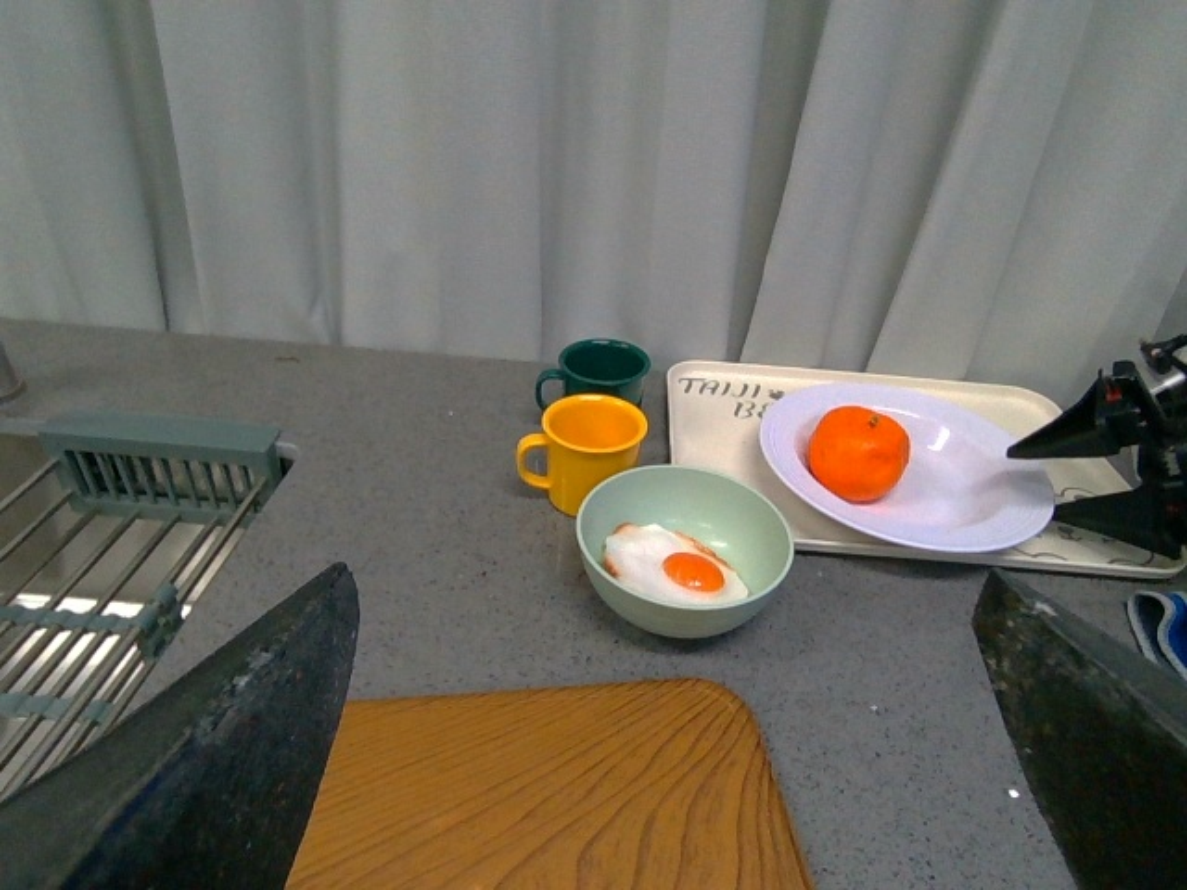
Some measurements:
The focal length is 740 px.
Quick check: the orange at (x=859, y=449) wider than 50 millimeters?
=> yes
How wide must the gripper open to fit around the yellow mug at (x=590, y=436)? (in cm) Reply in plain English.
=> The yellow mug at (x=590, y=436) has a width of 8.9 centimeters.
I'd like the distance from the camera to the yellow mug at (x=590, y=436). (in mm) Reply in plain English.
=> In camera coordinates, the yellow mug at (x=590, y=436) has a depth of 575 millimeters.
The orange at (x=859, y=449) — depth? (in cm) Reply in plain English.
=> Along the camera's viewing axis, the orange at (x=859, y=449) is 55.4 centimeters out.
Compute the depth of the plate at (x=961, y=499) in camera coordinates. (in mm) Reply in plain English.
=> The distance from the camera to the plate at (x=961, y=499) is 601 millimeters.
